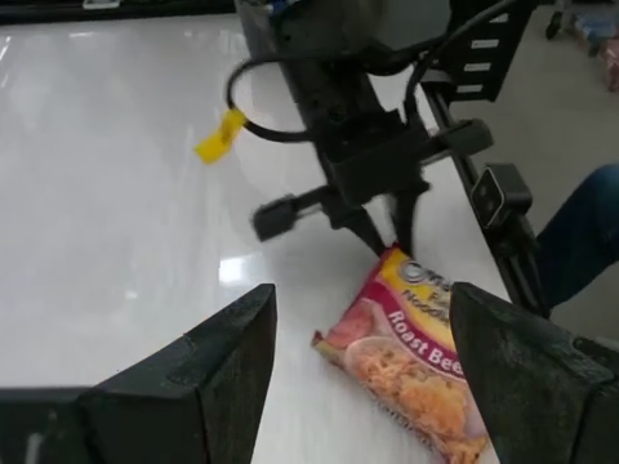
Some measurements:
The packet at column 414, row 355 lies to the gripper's right.
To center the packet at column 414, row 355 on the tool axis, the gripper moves 4.5 centimetres to the right and 10.8 centimetres down.
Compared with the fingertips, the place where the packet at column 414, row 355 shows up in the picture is lower.
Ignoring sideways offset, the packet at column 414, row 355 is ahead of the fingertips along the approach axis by 12.9 centimetres.
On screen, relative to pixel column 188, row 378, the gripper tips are higher.
